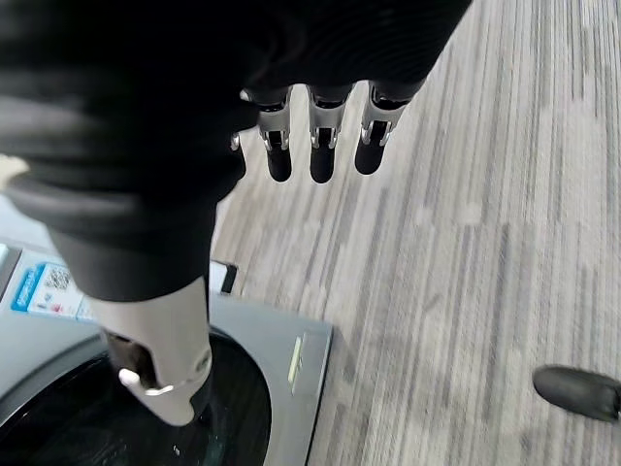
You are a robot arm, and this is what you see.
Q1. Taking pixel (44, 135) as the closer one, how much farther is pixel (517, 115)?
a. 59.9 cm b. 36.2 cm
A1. a. 59.9 cm

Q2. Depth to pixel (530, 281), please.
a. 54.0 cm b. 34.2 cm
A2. a. 54.0 cm

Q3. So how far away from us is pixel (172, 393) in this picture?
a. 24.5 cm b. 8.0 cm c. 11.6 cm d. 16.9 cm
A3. b. 8.0 cm

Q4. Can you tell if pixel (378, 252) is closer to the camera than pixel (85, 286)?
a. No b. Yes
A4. a. No

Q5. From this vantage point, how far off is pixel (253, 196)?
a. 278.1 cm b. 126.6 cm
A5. b. 126.6 cm

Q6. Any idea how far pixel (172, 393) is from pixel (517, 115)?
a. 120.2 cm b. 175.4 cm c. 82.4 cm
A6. c. 82.4 cm

